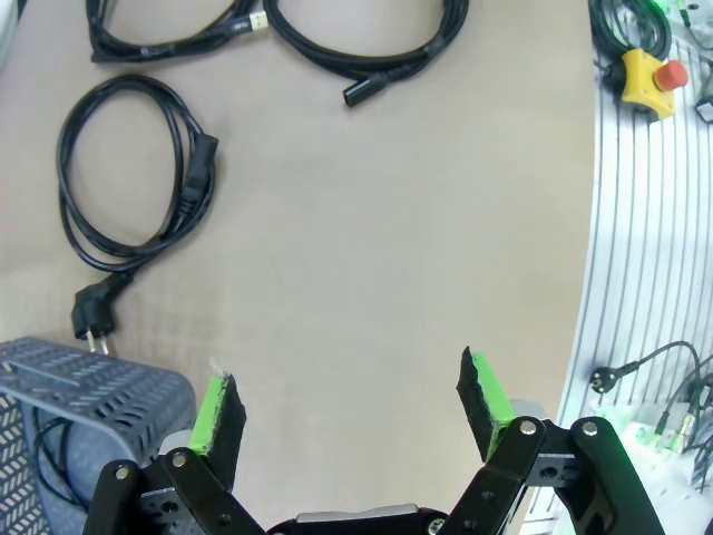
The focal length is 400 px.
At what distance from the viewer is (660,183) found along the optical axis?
45.0 cm

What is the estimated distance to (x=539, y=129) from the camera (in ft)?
0.97

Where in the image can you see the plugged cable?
(123, 177)

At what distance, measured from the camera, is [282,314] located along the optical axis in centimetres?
29.8

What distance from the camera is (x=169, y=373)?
290mm

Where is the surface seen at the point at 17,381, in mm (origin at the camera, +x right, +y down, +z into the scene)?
(-227, 72, 193)

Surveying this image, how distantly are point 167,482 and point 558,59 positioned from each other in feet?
1.28

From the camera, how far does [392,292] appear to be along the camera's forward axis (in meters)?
0.30

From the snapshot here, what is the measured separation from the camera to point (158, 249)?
10.79 inches

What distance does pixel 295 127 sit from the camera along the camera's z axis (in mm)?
288

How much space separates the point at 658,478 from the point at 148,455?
54.0 cm

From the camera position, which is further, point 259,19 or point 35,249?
point 35,249

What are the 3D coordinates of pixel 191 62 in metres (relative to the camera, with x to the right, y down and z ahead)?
(-0.136, -0.172, 0.280)

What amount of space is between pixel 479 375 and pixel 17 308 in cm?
40.1

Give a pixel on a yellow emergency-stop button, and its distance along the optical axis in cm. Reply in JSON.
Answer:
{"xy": [646, 76], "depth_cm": 38.3}

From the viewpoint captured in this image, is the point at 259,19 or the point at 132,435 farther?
the point at 259,19

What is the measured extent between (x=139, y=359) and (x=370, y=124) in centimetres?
26.3

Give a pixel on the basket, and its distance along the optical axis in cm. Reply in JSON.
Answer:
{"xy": [89, 383], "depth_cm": 22.7}

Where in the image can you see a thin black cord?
(50, 463)

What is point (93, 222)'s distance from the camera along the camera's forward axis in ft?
0.94

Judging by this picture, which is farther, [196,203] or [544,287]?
[544,287]
